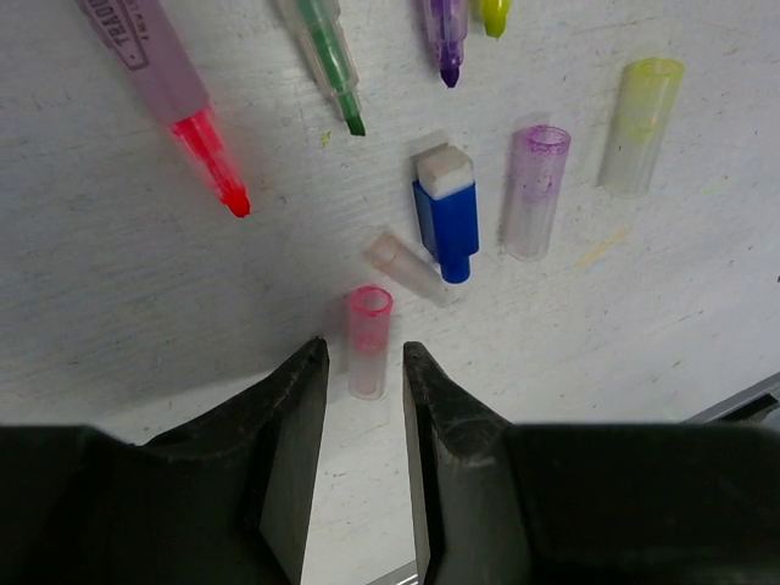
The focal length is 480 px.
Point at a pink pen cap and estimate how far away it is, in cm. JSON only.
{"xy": [369, 301], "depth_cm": 14.4}
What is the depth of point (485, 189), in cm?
13.7
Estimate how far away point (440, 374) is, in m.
0.11
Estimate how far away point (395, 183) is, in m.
0.12
